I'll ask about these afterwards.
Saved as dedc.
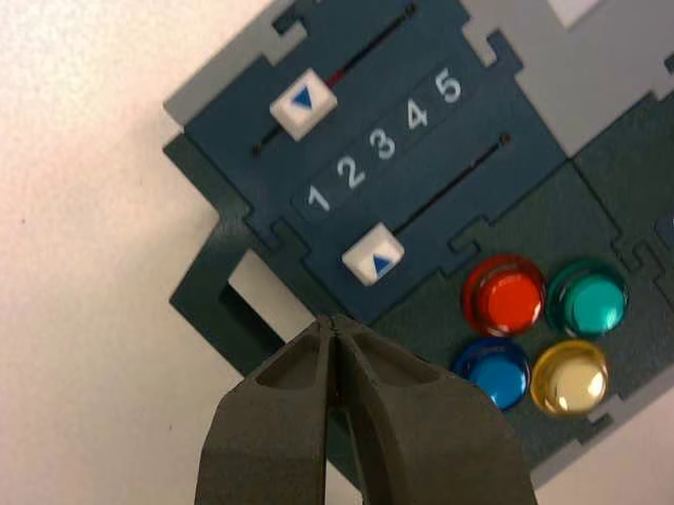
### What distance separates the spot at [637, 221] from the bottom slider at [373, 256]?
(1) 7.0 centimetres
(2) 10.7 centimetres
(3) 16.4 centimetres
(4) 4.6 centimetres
(2) 10.7 centimetres

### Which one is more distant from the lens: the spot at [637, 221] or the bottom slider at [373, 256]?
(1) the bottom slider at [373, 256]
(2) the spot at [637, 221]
(2) the spot at [637, 221]

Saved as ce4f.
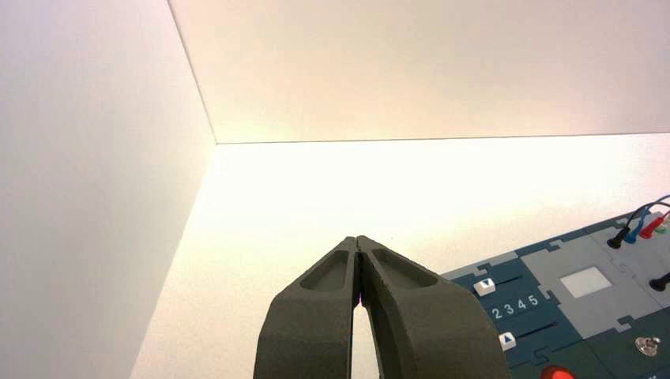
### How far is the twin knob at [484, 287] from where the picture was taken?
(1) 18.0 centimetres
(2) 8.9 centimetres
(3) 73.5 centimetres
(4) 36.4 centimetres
(4) 36.4 centimetres

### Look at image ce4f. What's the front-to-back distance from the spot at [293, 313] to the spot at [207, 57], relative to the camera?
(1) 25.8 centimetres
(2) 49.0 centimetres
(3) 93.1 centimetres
(2) 49.0 centimetres

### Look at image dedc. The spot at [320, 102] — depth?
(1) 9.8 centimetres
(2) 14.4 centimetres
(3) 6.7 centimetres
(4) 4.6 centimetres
(2) 14.4 centimetres

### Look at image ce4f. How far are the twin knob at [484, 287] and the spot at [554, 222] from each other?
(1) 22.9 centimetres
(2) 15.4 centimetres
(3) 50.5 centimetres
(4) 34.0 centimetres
(1) 22.9 centimetres

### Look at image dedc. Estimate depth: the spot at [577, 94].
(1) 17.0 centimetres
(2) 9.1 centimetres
(1) 17.0 centimetres

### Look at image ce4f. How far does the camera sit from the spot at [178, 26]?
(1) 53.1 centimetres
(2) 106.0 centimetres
(1) 53.1 centimetres

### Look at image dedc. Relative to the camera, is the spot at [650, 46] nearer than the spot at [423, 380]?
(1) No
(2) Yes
(1) No

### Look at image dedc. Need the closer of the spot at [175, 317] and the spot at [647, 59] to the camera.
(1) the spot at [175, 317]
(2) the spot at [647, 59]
(2) the spot at [647, 59]

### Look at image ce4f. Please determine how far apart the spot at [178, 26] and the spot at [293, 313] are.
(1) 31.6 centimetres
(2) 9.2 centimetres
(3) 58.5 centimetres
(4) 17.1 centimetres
(3) 58.5 centimetres

